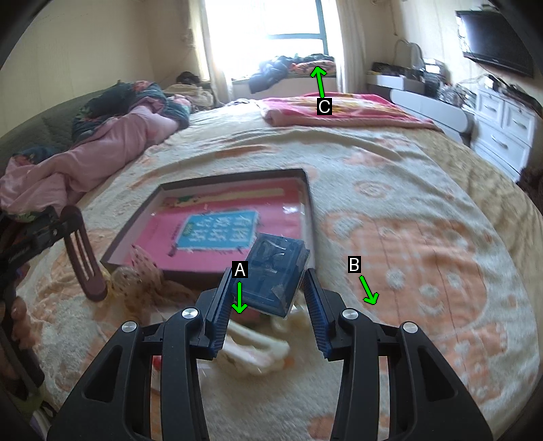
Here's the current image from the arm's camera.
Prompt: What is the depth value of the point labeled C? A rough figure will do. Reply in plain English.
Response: 212 centimetres from the camera.

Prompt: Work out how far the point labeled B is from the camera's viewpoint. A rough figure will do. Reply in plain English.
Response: Roughly 19 centimetres.

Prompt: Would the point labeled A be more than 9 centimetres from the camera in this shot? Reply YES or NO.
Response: YES

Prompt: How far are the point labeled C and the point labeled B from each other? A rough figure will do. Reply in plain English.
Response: About 291 centimetres apart.

